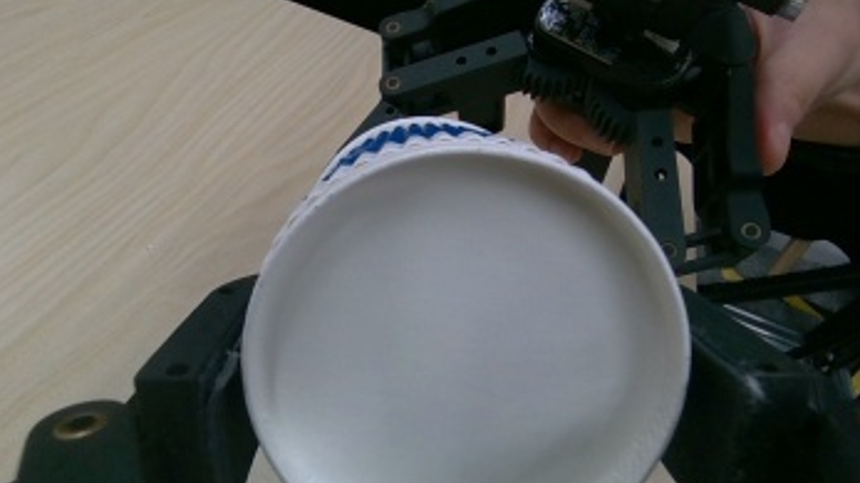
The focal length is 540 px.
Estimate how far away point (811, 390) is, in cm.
6.7
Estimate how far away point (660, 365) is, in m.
0.073
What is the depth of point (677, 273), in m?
0.152
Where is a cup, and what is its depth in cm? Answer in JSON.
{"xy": [464, 357], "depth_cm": 7.4}
